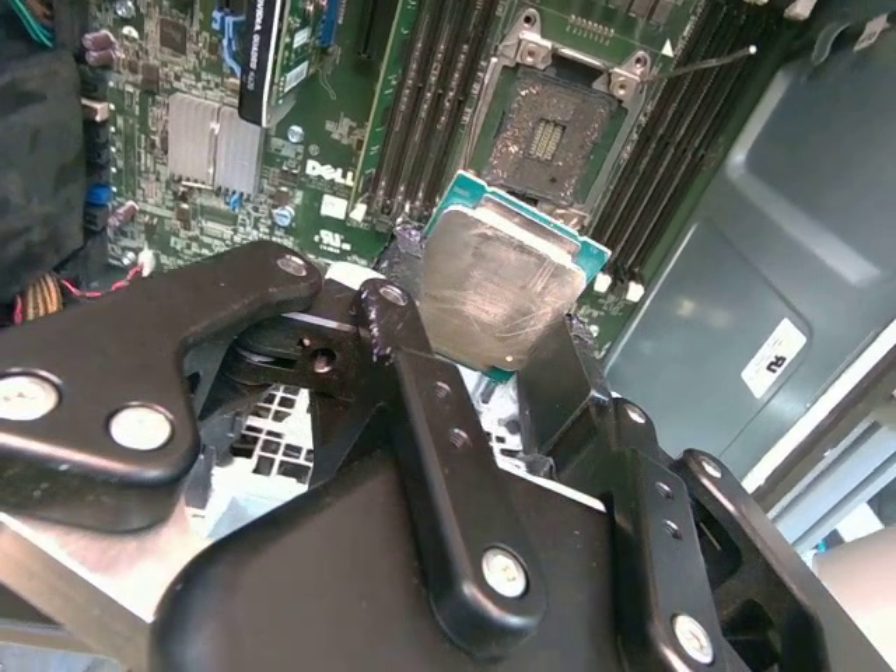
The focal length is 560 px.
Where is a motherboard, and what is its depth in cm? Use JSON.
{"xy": [312, 126], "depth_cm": 27.7}
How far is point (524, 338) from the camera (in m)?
0.153
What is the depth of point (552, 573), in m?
0.074
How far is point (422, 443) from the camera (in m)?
0.074
